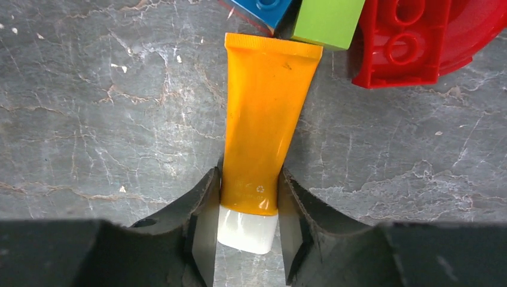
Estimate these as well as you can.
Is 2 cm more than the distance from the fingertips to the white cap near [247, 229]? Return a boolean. false
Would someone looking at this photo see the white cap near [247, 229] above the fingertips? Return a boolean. false
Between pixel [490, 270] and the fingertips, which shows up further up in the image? the fingertips
